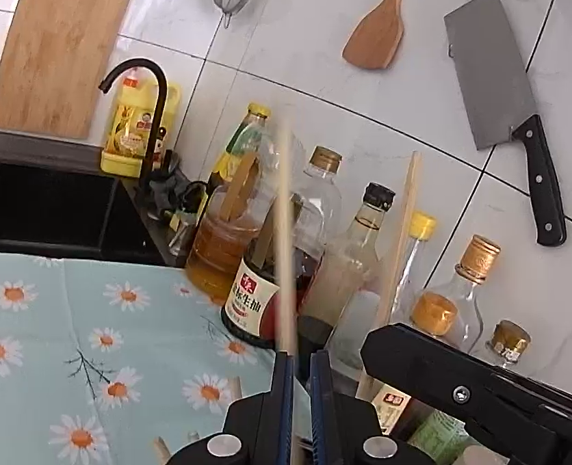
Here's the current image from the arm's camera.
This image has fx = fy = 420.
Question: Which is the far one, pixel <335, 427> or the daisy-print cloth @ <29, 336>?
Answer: It's the daisy-print cloth @ <29, 336>.

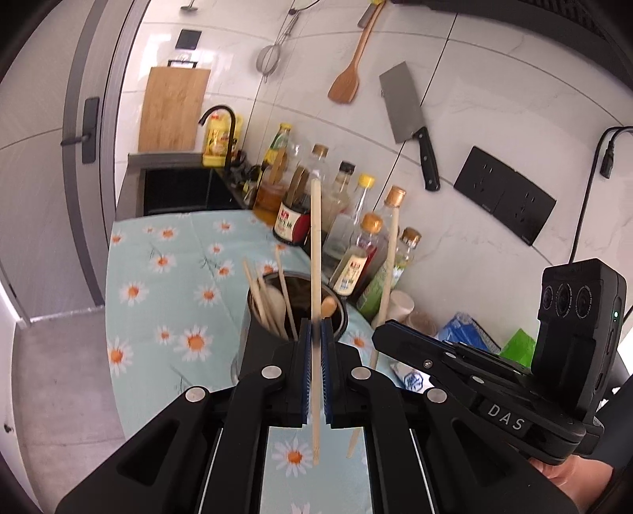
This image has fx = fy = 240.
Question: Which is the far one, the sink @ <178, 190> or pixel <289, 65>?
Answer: It's the sink @ <178, 190>.

